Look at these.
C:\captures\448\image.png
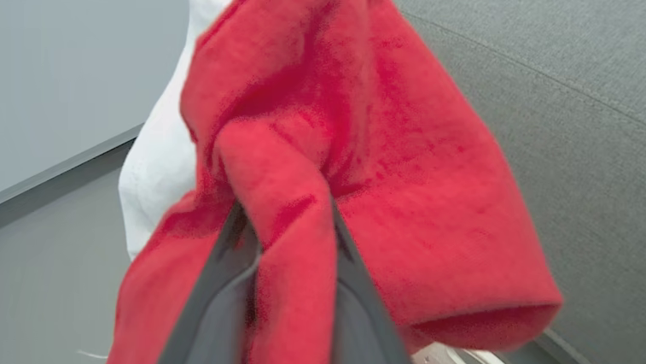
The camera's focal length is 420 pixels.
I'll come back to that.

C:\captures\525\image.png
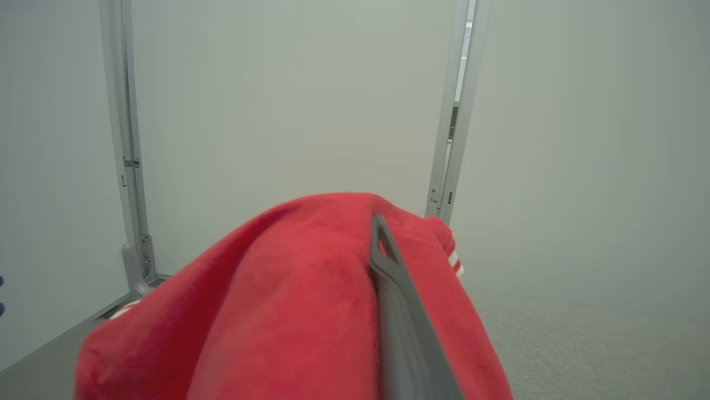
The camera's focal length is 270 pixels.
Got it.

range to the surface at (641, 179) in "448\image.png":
12.1 inches
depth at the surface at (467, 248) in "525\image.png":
33.0 inches
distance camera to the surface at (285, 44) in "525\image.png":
30.3 inches
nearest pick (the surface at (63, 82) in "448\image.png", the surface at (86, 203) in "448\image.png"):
the surface at (63, 82) in "448\image.png"
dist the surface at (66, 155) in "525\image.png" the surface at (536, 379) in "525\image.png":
41.9 inches
